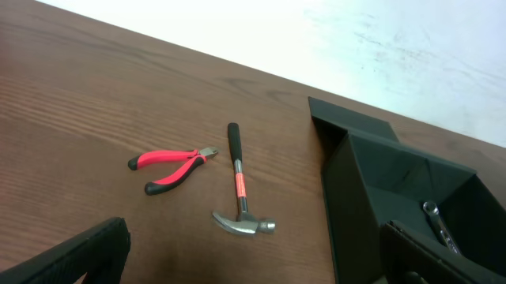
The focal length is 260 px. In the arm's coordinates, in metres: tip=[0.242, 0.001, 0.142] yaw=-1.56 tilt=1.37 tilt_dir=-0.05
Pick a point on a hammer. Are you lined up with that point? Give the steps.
Hammer: pixel (247, 226)
Going straight down, the gripper lands: below the image
Gap right in the image ~ 0.036 m
Gap up in the image ~ 0.102 m
Image right, in the arm's axes = (cos(yaw), sin(yaw)) = (cos(-1.56), sin(-1.56)) = (0.011, -1.000)
Image up, in the arm's axes = (-sin(yaw), cos(yaw)) = (1.000, 0.011)
Move = gap right * image right + gap up * image up = 0.036 * (0.011, -1.000) + 0.102 * (1.000, 0.011) = (0.102, -0.035) m
Target = tip + move = (0.242, 0.001) + (0.102, -0.035) = (0.344, -0.034) m
Length of the move = sqrt(0.102**2 + (-0.035)**2) = 0.108 m
Lined up (within 0.02 m)? 0.108 >= 0.02, so no
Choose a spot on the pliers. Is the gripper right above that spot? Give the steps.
Pliers: pixel (195, 156)
Going straight down, the gripper lands: below the image
Gap right in the image ~ -0.033 m
Gap up in the image ~ 0.183 m
Image right, in the arm's axes = (cos(yaw), sin(yaw)) = (cos(-1.56), sin(-1.56)) = (0.011, -1.000)
Image up, in the arm's axes = (-sin(yaw), cos(yaw)) = (1.000, 0.011)
Move = gap right * image right + gap up * image up = -0.033 * (0.011, -1.000) + 0.183 * (1.000, 0.011) = (0.183, 0.035) m
Target = tip + move = (0.242, 0.001) + (0.183, 0.035) = (0.425, 0.036) m
Length of the move = sqrt(0.183**2 + 0.035**2) = 0.186 m
Lined up (within 0.02 m)? 0.186 >= 0.02, so no
